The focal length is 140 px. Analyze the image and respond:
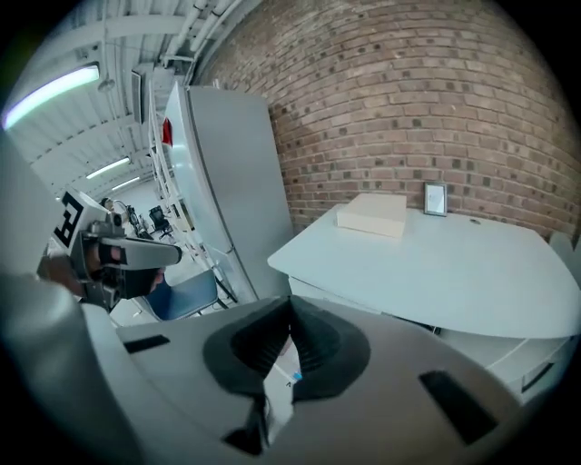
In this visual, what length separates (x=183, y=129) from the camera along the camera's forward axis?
0.396m

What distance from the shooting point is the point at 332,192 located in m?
0.793

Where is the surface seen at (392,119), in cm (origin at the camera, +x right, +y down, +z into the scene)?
(45.6, -49.8, 42.5)

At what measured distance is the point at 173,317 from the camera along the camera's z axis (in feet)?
1.927

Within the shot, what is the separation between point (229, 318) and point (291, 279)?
1.401ft

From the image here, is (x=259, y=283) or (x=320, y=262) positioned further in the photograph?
(x=259, y=283)

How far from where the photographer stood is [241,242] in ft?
2.330

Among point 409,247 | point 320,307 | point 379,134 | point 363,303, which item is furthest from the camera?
point 379,134

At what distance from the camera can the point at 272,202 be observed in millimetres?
856

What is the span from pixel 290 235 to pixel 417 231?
2.613ft

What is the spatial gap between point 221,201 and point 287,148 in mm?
559

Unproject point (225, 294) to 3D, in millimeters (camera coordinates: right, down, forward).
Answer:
(-655, 647, 1241)

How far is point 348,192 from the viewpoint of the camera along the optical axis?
73.4 centimetres

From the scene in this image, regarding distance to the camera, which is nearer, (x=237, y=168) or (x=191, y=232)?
(x=237, y=168)

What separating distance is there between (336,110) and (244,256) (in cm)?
92.4

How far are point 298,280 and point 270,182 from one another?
2.020 feet

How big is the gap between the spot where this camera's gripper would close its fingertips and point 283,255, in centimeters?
34.0

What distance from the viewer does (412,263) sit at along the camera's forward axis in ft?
0.925

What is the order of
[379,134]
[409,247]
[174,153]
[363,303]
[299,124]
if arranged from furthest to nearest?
[299,124]
[174,153]
[379,134]
[409,247]
[363,303]

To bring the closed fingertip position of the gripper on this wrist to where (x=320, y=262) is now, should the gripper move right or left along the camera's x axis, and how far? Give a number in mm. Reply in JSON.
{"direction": "right", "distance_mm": 93}

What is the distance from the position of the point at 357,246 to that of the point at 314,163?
591 mm

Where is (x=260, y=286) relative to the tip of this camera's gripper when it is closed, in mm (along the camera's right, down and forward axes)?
(-192, 313, 746)

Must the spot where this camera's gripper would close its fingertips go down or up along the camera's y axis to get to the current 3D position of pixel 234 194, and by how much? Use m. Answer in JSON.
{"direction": "up", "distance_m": 0.233}

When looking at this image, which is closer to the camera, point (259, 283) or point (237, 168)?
point (237, 168)

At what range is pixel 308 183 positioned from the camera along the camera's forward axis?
2.838 feet

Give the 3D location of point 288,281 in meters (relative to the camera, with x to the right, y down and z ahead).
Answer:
(-0.018, 0.425, 1.096)

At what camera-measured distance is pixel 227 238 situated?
2.128ft
